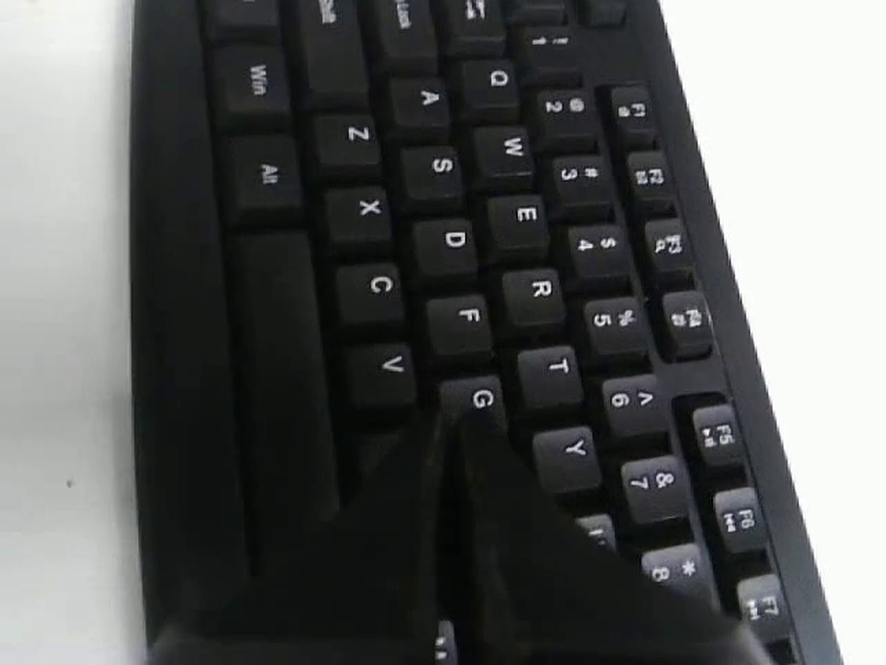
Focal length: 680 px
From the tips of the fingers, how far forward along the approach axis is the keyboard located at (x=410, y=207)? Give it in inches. 2.3 inches
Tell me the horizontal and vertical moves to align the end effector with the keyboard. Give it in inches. 0.3 inches to the left / 1.5 inches up
